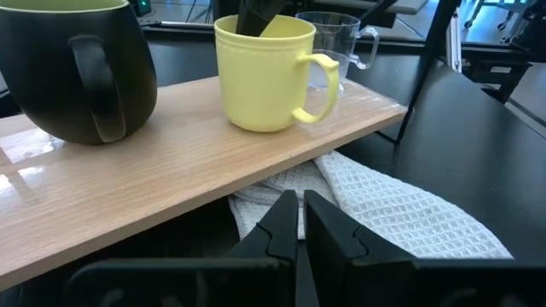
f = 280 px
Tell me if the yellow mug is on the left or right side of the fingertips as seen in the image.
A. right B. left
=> B.
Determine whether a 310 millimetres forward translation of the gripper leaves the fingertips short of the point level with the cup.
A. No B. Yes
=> A.
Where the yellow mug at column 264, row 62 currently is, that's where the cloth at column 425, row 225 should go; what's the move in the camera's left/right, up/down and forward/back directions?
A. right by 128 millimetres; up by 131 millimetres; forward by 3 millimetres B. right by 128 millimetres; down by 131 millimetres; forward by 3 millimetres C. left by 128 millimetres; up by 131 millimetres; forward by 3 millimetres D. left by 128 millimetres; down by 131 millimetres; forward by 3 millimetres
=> C.
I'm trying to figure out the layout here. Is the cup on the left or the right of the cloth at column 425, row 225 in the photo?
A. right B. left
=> B.
